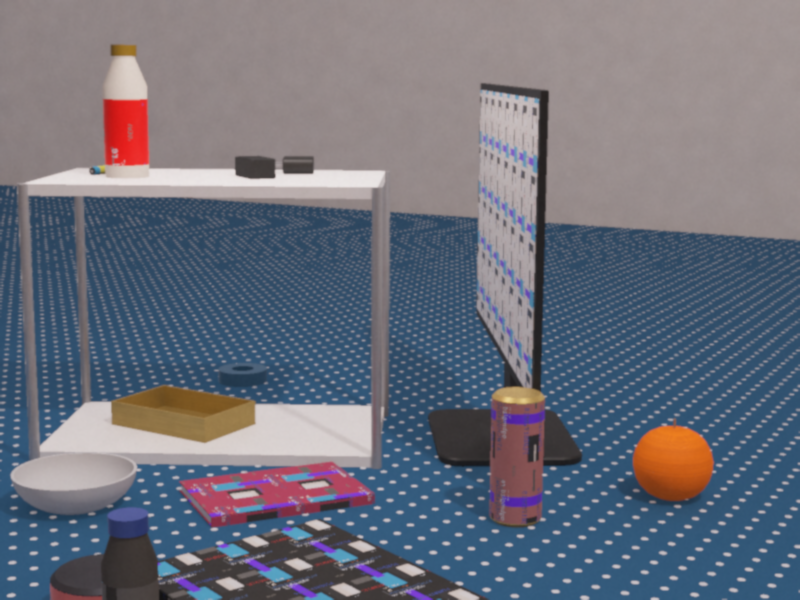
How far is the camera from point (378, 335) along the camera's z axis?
144.0 cm

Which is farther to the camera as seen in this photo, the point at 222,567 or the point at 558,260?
the point at 558,260

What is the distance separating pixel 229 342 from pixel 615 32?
76.02 inches

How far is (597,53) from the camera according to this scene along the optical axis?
3663 mm

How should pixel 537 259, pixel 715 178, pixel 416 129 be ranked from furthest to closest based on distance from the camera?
pixel 416 129
pixel 715 178
pixel 537 259

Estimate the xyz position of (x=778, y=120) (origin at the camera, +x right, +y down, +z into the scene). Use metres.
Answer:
(1.022, -0.485, 3.446)

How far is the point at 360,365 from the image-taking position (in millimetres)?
1976

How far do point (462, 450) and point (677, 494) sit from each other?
276 millimetres

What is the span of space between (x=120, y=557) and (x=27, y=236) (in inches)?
23.34

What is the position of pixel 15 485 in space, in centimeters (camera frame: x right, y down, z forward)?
(-39.0, 18.8, 129.6)

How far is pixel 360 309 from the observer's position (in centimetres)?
243.2

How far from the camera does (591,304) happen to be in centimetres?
250.0

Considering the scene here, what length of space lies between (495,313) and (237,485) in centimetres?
41.7

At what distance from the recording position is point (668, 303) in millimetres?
2516

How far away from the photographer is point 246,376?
1837mm

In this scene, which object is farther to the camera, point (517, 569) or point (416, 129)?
point (416, 129)

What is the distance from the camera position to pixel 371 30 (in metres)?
4.008
